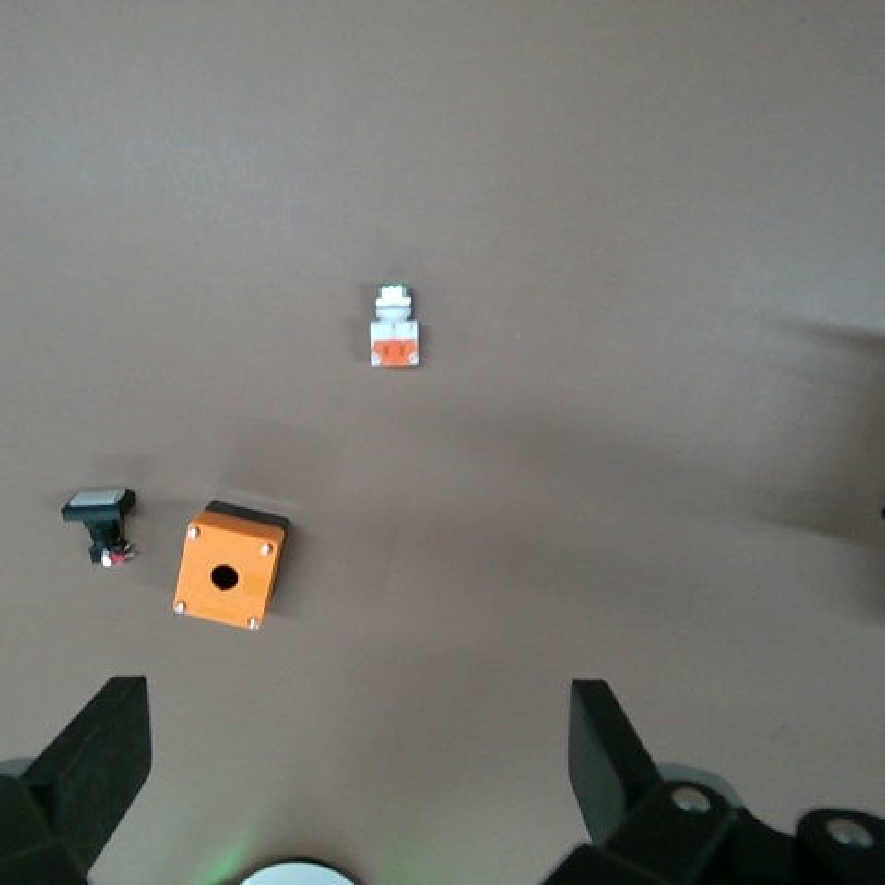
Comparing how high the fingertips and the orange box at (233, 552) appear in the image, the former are lower.
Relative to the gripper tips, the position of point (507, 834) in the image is lower.
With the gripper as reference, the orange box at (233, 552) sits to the left.
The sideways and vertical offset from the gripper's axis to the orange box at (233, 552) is 4.9 inches left and 2.0 inches down.
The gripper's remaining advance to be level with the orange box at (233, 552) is 15.3 inches.
